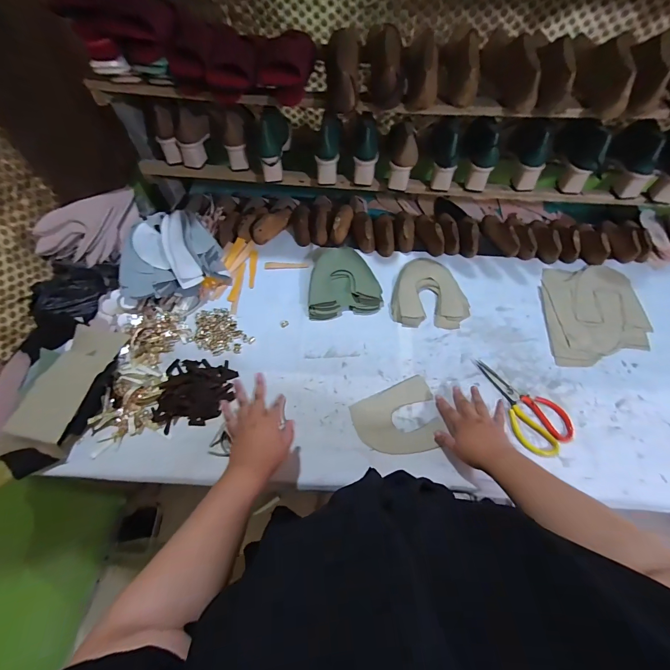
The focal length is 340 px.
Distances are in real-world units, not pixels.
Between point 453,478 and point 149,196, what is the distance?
130.1cm

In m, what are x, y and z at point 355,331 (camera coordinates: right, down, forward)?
(0.046, -0.009, 0.769)

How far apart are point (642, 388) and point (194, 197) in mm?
1323

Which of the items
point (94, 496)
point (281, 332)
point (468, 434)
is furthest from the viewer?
point (94, 496)

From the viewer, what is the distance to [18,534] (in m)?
0.918

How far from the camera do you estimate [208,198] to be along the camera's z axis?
106.5 cm

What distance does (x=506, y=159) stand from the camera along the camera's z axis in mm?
855

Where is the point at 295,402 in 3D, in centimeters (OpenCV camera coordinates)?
(-8.2, 13.9, 69.1)

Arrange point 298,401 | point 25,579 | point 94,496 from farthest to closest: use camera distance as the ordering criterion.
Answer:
point 94,496
point 25,579
point 298,401

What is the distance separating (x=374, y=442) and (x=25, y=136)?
1.057 meters

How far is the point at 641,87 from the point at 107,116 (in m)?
1.260

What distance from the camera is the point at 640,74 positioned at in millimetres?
586

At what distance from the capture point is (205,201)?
3.467 feet

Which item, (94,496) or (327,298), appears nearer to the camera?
(327,298)

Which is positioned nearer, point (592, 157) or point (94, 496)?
point (592, 157)

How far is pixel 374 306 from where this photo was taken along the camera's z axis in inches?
31.08

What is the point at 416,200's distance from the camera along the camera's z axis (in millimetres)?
1155

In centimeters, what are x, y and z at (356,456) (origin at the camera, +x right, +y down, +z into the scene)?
(4.1, 23.0, 64.1)

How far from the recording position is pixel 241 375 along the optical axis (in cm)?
72.2

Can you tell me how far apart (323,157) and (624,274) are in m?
0.784

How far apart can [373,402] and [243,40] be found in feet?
2.572

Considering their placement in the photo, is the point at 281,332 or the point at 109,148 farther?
the point at 109,148

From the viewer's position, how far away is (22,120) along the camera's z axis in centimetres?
77.8
